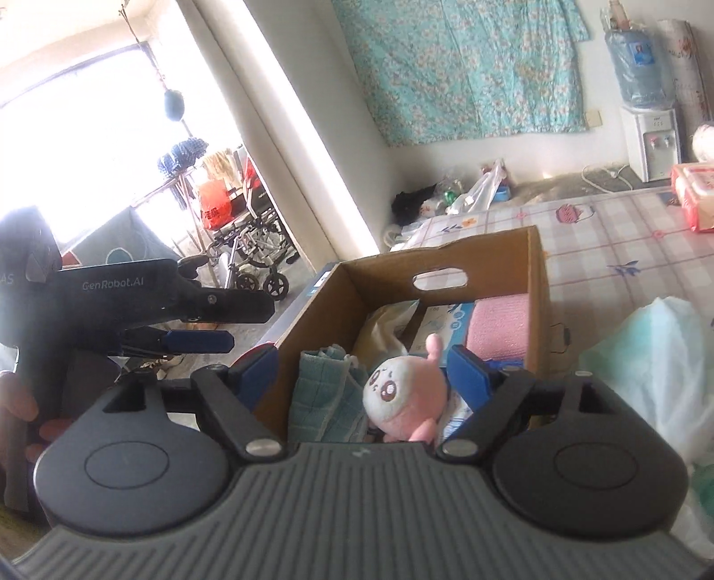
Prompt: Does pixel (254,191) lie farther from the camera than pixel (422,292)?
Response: yes

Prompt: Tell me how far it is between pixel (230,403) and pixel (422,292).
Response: 1.4ft

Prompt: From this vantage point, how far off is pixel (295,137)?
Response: 5.1ft

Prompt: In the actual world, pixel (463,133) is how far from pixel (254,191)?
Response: 4.2ft

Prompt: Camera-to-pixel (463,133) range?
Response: 5.7ft

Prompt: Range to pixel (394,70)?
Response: 5.4ft

